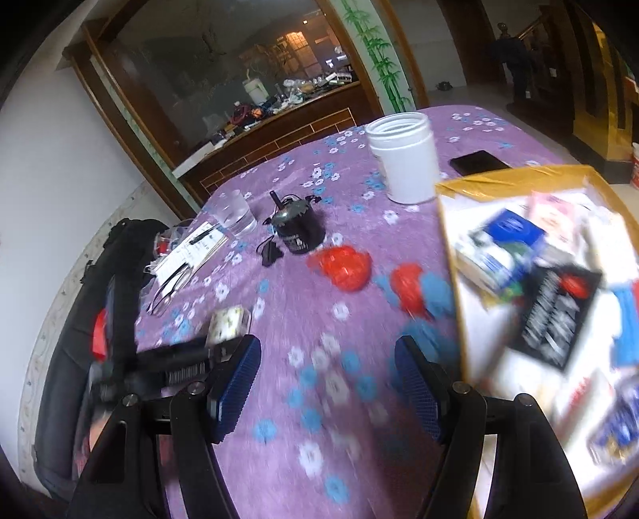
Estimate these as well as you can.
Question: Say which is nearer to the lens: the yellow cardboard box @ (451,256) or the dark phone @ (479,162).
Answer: The yellow cardboard box.

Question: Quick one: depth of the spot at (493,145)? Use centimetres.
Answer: 31.1cm.

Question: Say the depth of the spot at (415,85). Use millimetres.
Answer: 908mm.

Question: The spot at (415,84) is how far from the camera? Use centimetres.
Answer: 90.2cm.

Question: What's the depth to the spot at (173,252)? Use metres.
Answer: 0.546m.

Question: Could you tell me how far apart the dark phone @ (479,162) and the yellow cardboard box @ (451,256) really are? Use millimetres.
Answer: 243mm.

